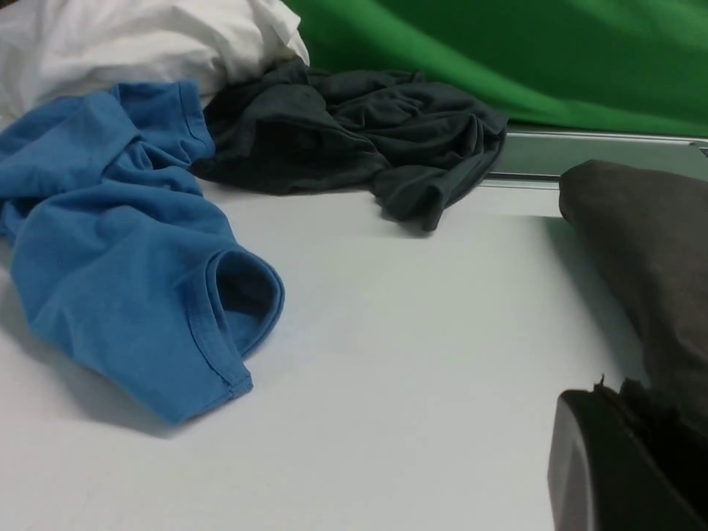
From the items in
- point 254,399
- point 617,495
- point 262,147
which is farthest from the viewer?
point 262,147

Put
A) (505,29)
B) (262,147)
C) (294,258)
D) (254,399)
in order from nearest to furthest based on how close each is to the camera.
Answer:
(254,399) → (294,258) → (262,147) → (505,29)

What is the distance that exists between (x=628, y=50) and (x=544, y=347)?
35.2 cm

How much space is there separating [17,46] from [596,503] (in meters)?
0.567

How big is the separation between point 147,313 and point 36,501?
9.7 centimetres

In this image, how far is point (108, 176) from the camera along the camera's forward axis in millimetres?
423

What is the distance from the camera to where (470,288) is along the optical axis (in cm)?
42.1

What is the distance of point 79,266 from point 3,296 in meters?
0.066

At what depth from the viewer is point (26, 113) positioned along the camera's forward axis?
50.0 cm

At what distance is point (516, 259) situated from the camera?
1.488 ft

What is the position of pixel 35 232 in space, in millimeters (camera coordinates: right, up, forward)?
(-178, 18, 376)

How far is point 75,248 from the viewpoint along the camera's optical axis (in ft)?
1.214

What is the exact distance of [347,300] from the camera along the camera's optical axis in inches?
15.94

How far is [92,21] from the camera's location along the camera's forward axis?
1.594ft

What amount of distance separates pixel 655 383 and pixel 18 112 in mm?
515

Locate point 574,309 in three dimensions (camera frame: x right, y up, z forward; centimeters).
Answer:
(13.5, -2.7, 40.7)

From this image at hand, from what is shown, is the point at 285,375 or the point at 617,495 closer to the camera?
the point at 617,495

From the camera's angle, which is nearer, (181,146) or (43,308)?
(43,308)

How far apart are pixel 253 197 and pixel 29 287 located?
191 mm

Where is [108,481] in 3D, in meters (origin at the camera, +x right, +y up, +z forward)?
(-0.105, -0.092, 0.286)

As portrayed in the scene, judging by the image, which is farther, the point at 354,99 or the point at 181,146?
the point at 354,99

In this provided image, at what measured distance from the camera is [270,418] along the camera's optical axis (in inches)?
12.60

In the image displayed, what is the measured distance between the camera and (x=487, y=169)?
555 mm
